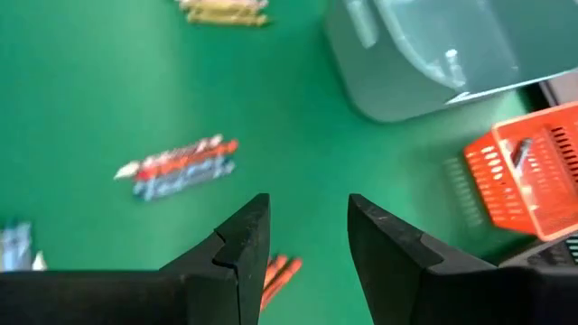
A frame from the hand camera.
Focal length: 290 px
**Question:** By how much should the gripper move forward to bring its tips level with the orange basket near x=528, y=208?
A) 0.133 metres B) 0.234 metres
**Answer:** A

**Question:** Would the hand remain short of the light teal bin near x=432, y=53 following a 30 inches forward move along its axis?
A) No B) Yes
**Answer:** A

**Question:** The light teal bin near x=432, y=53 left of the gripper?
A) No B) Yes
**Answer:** A

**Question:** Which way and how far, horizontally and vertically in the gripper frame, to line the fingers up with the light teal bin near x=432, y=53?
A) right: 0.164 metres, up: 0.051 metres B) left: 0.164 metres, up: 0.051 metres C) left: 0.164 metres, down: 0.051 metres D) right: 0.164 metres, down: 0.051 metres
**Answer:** A

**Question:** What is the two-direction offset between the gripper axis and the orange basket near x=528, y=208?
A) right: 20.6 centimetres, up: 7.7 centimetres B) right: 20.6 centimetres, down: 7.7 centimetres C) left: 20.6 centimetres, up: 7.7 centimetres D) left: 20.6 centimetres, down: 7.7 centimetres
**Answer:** B

